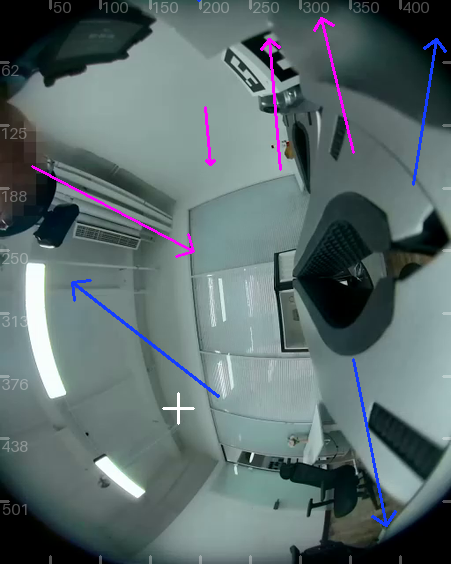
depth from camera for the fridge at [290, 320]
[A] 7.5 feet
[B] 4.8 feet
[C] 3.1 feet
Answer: C
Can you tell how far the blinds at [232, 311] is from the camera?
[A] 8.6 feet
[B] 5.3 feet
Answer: B
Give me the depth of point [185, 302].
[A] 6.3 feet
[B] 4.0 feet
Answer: A
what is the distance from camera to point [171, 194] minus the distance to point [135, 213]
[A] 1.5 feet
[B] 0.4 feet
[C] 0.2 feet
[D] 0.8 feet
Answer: A
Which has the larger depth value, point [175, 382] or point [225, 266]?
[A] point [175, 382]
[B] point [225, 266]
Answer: A
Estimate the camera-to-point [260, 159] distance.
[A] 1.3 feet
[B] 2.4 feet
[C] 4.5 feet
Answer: C
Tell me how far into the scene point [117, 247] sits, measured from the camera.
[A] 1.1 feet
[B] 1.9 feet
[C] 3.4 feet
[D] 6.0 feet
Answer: D
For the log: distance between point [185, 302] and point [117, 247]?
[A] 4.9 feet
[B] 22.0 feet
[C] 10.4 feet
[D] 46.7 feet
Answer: A
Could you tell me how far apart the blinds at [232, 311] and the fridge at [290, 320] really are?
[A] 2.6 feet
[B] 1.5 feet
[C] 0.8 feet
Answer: A
